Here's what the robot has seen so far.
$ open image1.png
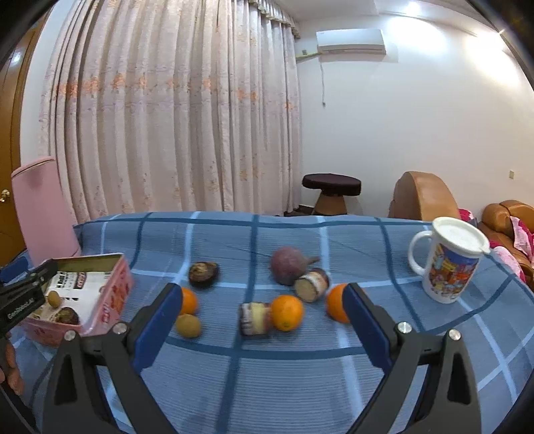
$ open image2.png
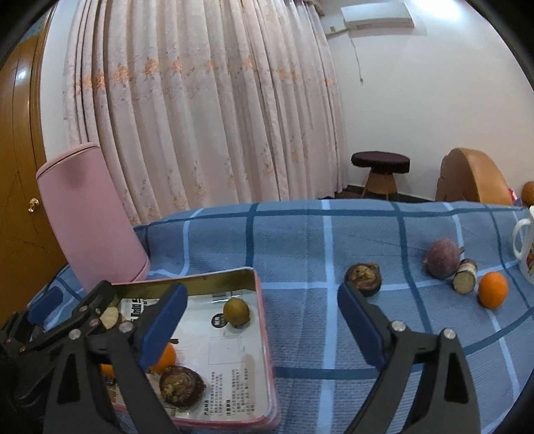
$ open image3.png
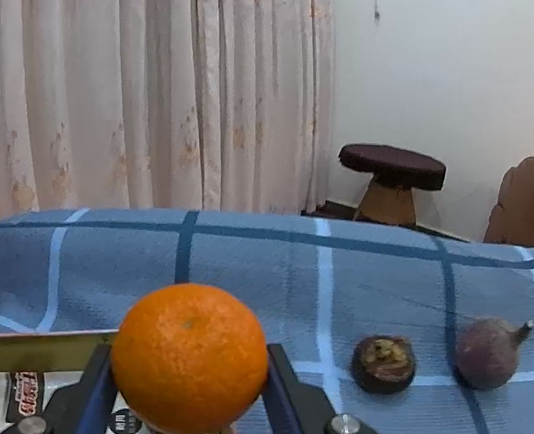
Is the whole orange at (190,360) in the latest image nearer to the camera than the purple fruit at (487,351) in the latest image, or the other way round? The whole orange
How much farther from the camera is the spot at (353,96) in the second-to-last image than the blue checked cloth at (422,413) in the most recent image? 162.7 centimetres
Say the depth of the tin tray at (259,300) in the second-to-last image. 16.1 centimetres
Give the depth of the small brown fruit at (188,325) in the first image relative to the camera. 17.7 centimetres
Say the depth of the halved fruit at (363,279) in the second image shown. 19.1 centimetres
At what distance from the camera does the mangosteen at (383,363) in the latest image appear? 21.2 centimetres
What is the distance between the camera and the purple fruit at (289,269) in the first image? 24.0 centimetres
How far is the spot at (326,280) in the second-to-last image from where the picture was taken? 22.3 centimetres
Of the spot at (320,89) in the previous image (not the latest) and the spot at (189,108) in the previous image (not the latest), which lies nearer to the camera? The spot at (189,108) in the previous image (not the latest)
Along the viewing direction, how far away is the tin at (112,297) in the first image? 18.7 centimetres
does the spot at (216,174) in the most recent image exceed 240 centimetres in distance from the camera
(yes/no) No
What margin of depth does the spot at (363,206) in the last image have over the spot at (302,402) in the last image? 201.7 centimetres
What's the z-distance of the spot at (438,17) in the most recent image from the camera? 197.0 centimetres
